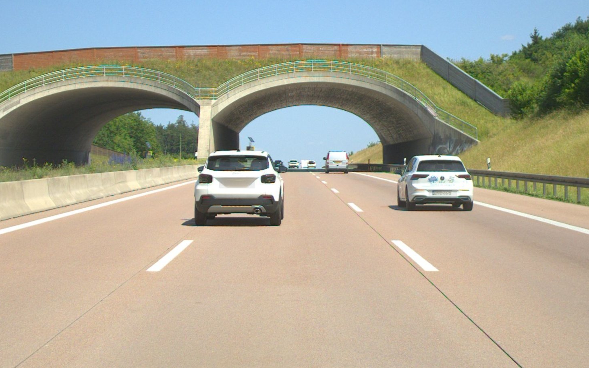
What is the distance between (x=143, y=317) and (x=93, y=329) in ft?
2.84

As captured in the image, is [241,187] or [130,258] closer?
[130,258]

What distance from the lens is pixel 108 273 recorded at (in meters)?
16.6

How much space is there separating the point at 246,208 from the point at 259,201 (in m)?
0.28

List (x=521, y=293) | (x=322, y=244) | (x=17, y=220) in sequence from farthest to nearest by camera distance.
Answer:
(x=17, y=220), (x=322, y=244), (x=521, y=293)

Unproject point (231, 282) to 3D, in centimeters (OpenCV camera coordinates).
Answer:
(-71, 110, 1552)

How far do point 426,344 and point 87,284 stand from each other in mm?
5538

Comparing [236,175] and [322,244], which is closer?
[322,244]

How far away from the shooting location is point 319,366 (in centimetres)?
969

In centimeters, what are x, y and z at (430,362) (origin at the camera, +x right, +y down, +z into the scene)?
(97, 126, 984)

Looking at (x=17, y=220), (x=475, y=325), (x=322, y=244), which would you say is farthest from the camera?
(x=17, y=220)

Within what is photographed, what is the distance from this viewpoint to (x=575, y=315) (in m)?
12.6

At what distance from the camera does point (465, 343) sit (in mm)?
10866

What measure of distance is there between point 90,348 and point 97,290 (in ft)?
14.0

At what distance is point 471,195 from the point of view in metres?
33.9

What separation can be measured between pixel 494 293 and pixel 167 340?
190 inches

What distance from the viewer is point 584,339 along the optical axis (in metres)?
11.1

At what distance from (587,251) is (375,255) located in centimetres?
332

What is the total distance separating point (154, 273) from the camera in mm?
16574

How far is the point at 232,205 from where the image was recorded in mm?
25740

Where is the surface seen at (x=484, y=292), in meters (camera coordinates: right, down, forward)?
(2.00, 1.14, 14.56)

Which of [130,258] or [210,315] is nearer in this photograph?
[210,315]

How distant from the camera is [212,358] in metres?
9.93
